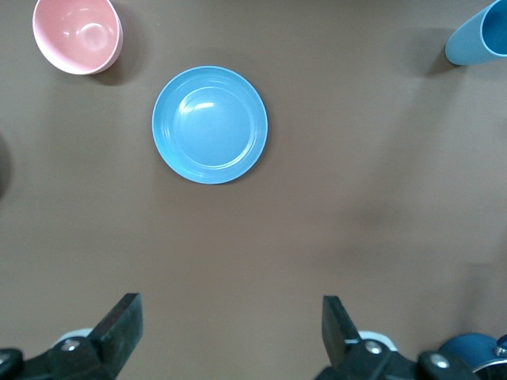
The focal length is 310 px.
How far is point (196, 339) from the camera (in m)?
0.620
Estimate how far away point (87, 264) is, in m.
0.597
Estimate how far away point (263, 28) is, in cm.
51.8
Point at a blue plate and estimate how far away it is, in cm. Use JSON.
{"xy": [210, 118], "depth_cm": 54.0}
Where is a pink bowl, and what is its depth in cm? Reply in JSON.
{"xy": [78, 33], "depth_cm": 51.6}
